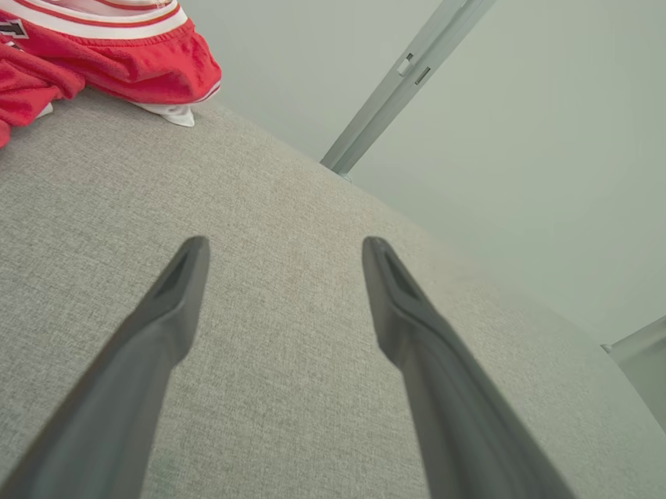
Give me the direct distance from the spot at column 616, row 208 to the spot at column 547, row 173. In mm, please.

Best guess: 195 millimeters.

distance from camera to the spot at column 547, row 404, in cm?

Close to 39.1 centimeters.

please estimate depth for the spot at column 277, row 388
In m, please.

The camera is 0.212 meters from the spot at column 277, row 388.

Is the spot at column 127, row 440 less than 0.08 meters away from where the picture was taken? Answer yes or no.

Yes

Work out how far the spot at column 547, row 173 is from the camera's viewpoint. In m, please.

0.856 meters or so.

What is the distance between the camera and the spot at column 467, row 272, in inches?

Approximately 19.8 inches.

